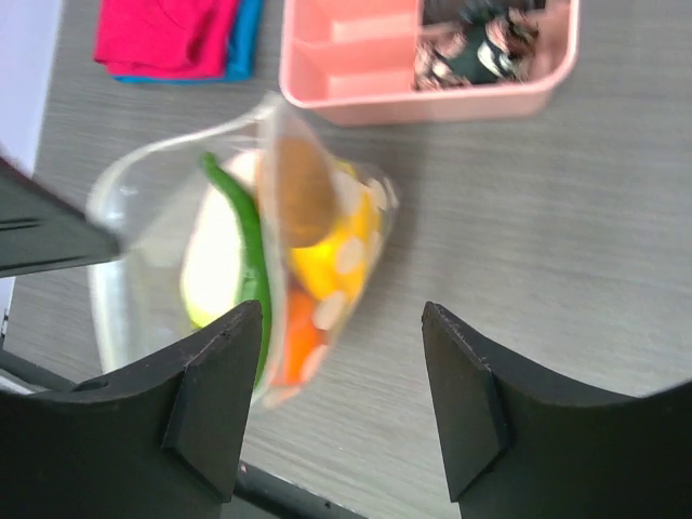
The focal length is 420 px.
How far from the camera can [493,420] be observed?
0.249ft

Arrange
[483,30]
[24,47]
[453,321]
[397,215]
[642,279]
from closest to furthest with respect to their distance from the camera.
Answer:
[453,321]
[483,30]
[642,279]
[397,215]
[24,47]

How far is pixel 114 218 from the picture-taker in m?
0.216

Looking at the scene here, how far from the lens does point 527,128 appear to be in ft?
1.245

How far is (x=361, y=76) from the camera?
0.434 m

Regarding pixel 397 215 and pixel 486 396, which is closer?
pixel 486 396

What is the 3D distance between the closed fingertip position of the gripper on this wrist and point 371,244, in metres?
0.178

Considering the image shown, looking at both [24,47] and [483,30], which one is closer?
[483,30]

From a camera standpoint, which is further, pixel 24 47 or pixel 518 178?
pixel 24 47

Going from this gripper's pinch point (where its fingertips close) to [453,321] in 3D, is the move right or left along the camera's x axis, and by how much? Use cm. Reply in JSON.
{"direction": "right", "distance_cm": 3.3}

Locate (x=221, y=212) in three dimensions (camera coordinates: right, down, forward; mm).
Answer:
(-83, -30, 277)

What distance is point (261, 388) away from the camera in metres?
0.249

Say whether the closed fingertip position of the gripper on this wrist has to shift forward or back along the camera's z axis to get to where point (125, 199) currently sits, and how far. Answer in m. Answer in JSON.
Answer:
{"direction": "forward", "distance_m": 0.070}

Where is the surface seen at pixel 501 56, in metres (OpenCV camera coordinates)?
(0.112, -0.148, 0.307)

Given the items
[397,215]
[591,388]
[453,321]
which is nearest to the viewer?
[591,388]

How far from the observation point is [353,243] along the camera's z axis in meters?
0.298

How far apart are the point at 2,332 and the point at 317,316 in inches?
24.76

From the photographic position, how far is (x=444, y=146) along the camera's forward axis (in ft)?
1.331

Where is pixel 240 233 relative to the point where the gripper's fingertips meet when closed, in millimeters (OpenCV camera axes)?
(-65, -34, 117)

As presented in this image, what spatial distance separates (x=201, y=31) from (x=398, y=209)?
0.977 feet

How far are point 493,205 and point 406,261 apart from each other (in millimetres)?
96

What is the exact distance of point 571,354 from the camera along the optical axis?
36.0 cm

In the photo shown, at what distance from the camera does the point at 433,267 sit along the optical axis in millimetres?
405

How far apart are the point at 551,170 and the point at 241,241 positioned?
276mm

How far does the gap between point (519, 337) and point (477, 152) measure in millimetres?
173

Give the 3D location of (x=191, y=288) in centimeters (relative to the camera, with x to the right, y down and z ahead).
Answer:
(-10.4, 2.0, 28.3)

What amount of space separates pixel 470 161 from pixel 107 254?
0.313m
